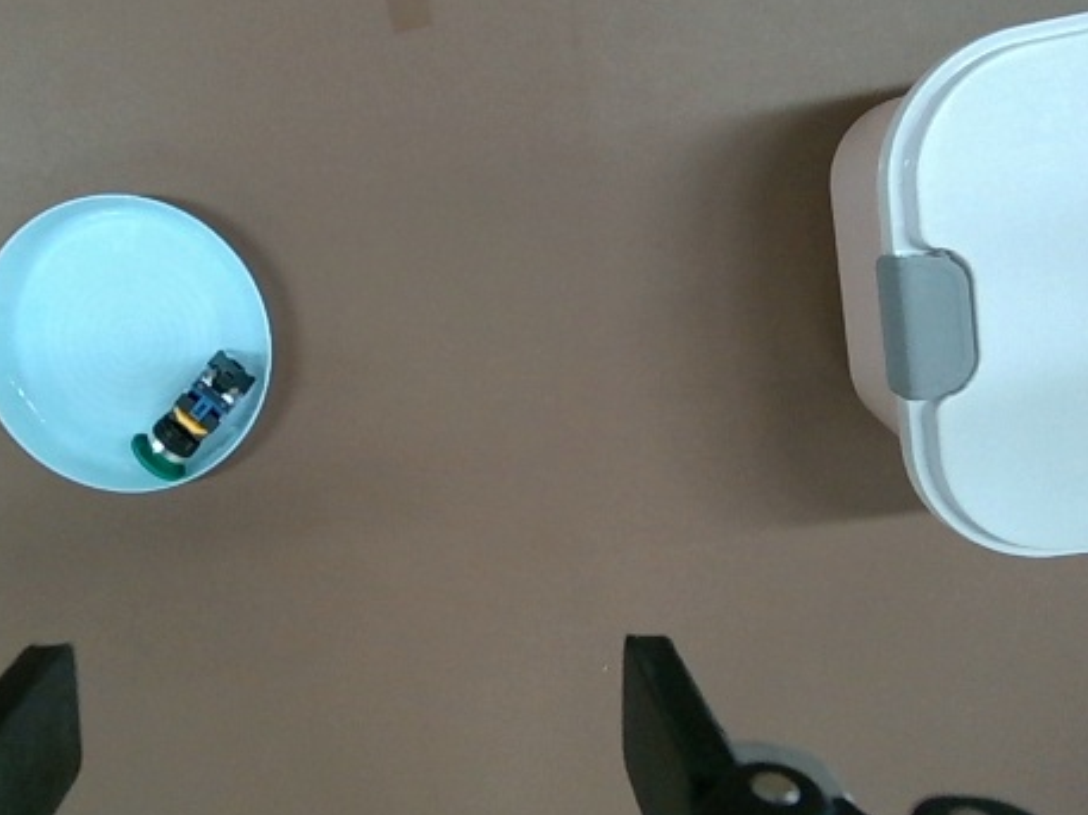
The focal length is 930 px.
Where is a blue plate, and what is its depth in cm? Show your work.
Pixel: (108, 301)
Edges: (122, 196), (122, 492)
Size in the image = 492 - 196 = 296 px
Physical size: about 18.4 cm
Distance from the camera = focal length * physical size / size in the image = 930 * 18.4 / 296 = 57.8 cm
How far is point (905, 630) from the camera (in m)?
0.579
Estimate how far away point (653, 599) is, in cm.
58.5
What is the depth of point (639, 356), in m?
0.562
